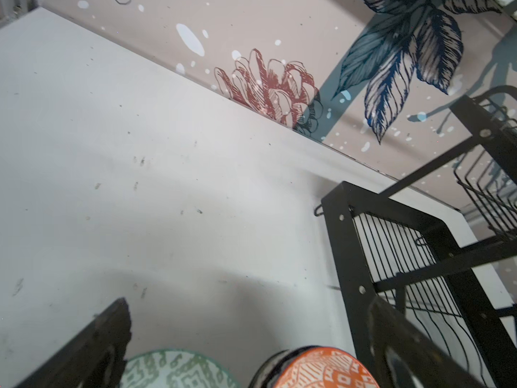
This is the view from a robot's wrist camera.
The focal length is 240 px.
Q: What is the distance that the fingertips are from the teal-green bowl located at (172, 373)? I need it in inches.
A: 3.5 in
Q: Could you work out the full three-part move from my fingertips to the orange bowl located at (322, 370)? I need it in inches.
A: 2.1 in right, 4.2 in down, 1.2 in forward
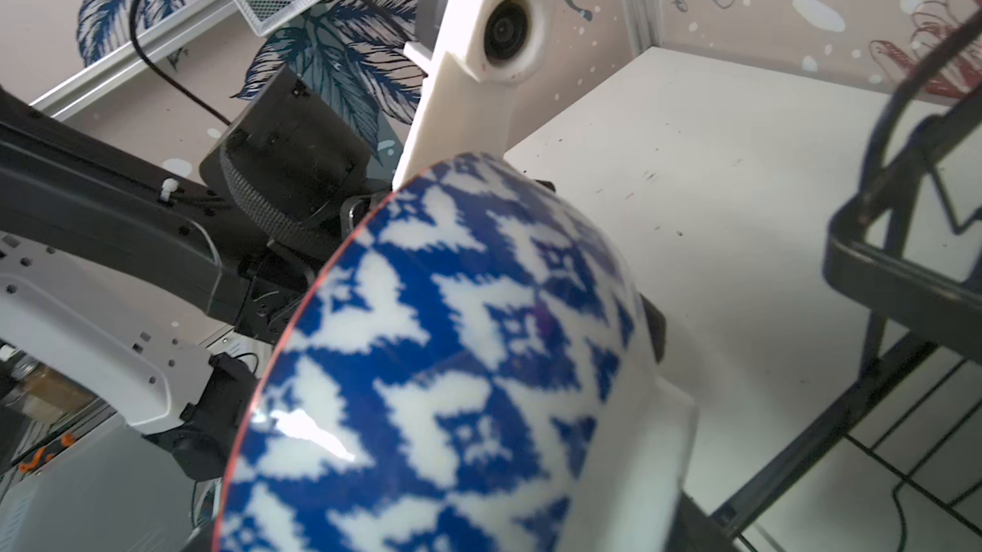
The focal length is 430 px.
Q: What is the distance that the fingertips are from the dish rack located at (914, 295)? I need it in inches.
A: 4.7 in
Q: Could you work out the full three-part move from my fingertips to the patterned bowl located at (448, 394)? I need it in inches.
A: 0.1 in left, 1.7 in up, 0.7 in back
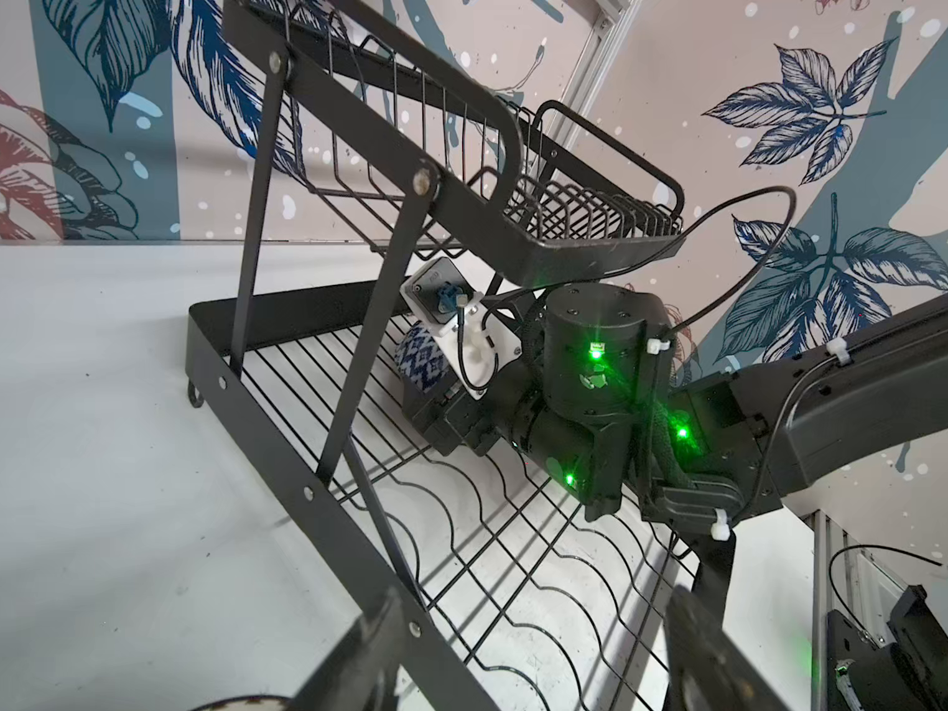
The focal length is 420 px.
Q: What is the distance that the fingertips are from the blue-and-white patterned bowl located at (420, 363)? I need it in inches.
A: 12.5 in
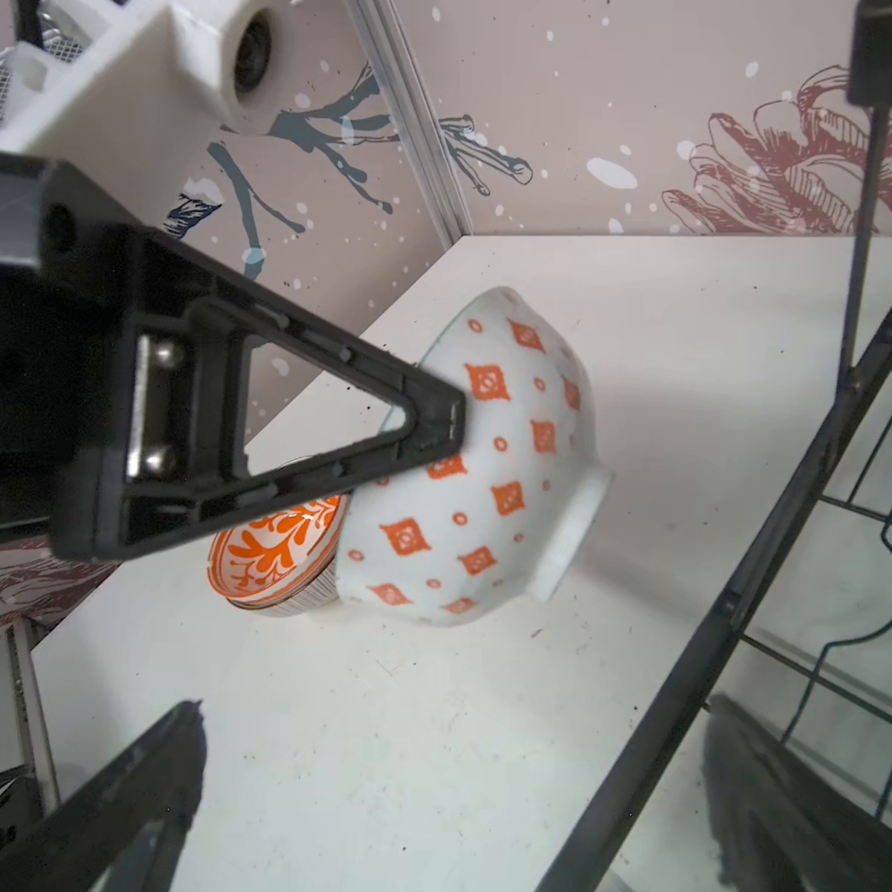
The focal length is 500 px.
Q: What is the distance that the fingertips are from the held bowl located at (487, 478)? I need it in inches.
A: 2.2 in
